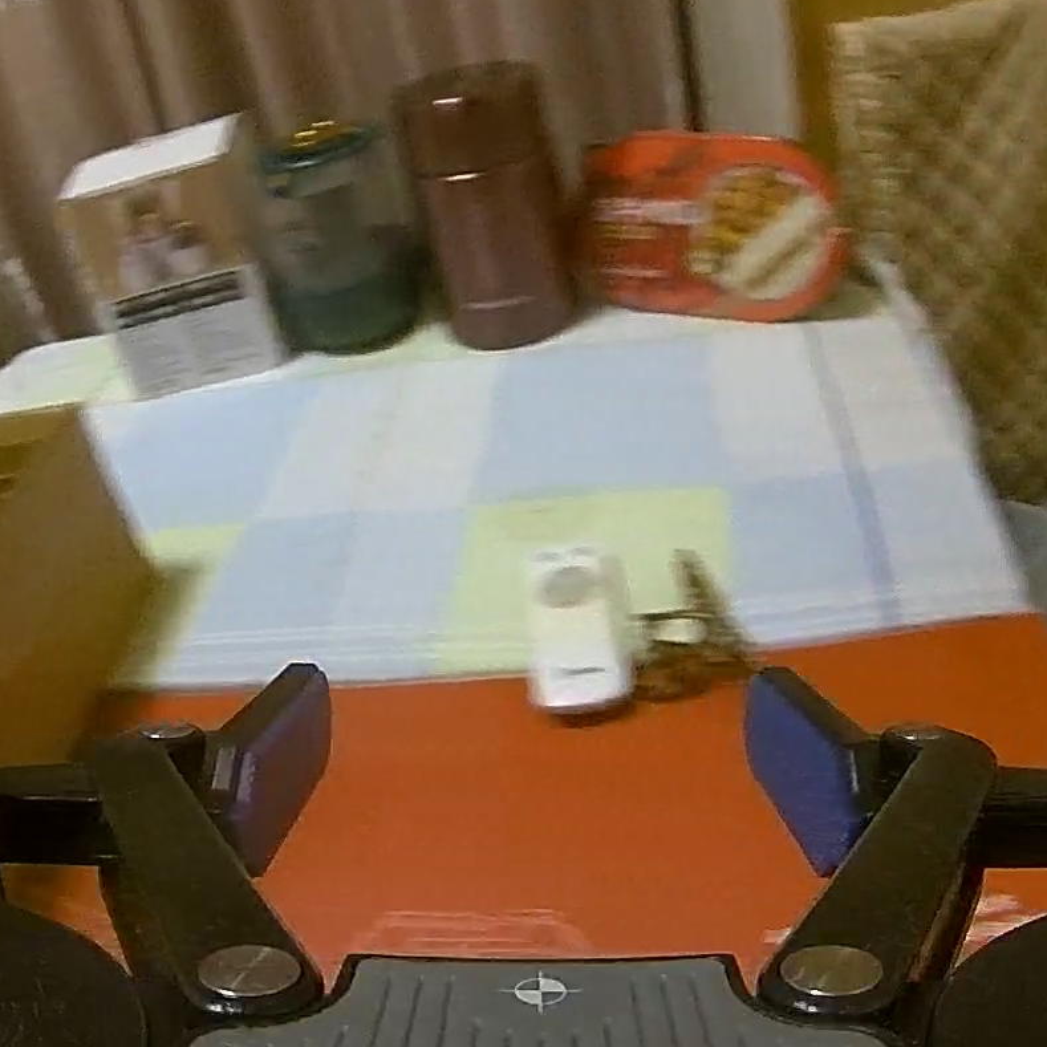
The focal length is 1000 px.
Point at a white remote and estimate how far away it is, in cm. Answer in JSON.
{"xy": [581, 633], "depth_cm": 46.2}
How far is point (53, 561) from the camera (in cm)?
46.7
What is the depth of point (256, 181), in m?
0.71
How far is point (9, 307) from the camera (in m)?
1.82
